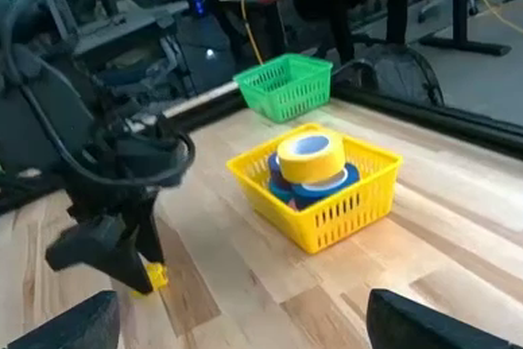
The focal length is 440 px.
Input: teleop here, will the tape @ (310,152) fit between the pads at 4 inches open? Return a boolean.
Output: True
